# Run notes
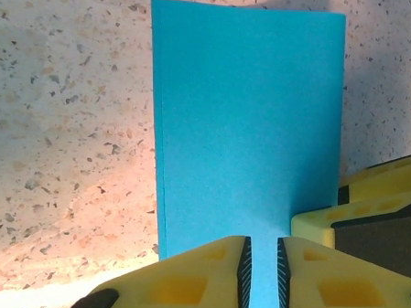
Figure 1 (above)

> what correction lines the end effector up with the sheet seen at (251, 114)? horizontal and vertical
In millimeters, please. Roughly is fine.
6 mm left; 4 mm up
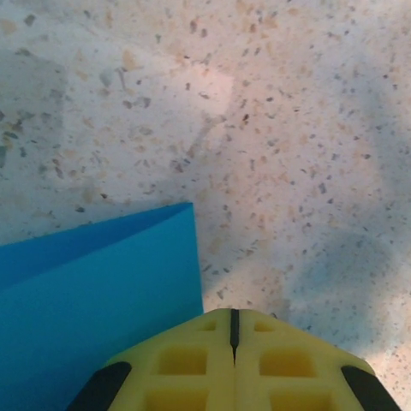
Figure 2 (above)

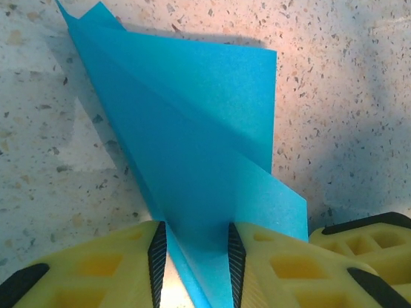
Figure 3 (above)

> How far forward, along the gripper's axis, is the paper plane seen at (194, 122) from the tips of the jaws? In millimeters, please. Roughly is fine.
roughly 13 mm
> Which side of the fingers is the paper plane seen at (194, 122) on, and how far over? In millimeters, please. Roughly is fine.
1 mm left
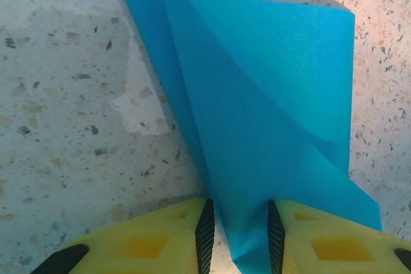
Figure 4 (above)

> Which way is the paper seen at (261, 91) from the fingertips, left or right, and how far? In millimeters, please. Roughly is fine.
6 mm right
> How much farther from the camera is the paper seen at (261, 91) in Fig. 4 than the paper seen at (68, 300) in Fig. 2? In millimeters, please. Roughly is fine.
24 mm
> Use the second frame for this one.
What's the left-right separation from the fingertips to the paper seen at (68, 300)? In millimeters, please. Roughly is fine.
36 mm left
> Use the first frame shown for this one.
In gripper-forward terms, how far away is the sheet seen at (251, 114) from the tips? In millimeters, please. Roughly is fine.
roughly 75 mm
